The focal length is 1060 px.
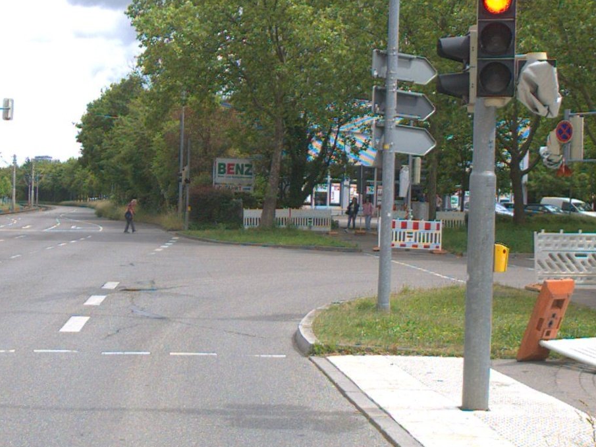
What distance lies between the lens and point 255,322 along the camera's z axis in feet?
45.3

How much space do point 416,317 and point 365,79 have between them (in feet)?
95.5

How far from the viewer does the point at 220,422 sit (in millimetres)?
7594

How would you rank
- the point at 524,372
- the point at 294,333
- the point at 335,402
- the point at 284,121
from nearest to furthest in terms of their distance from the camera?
the point at 335,402, the point at 524,372, the point at 294,333, the point at 284,121

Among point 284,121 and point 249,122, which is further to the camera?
point 284,121

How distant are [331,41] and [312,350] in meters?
29.6

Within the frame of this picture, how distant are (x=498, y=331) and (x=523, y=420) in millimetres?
4962

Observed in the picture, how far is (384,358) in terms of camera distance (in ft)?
35.6

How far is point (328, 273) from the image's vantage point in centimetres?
2411

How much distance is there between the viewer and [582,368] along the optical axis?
10667 millimetres

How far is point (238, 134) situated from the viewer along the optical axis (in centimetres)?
5294

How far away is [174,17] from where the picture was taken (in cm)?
4117

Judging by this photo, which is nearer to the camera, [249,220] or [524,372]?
[524,372]

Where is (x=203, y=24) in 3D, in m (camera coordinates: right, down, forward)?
(-3.90, -7.88, 43.96)

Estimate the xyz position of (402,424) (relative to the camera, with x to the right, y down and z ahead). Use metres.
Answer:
(0.73, 1.35, 7.64)

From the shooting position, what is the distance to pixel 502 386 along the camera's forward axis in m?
9.35

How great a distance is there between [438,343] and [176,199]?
51.0 metres

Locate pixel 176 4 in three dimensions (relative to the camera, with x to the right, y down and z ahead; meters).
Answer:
(-5.32, -9.16, 46.34)

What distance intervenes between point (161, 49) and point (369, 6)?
29.1 feet

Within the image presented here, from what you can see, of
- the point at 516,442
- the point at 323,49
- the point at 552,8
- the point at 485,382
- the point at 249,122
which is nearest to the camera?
the point at 516,442

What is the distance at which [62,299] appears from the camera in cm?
1601

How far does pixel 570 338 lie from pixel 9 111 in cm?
4348

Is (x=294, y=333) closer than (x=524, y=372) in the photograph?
No
